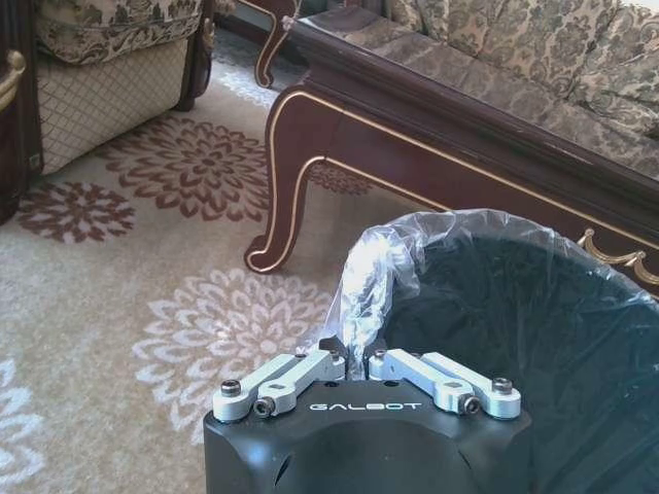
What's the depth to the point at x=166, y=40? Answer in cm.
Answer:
96.2 cm
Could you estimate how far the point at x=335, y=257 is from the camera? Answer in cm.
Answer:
103.4 cm
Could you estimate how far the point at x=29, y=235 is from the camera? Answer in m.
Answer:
0.737 m
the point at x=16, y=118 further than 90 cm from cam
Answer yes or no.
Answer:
No
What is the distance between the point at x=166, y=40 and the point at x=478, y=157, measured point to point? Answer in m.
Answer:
0.785 m
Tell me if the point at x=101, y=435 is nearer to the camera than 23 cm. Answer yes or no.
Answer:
No
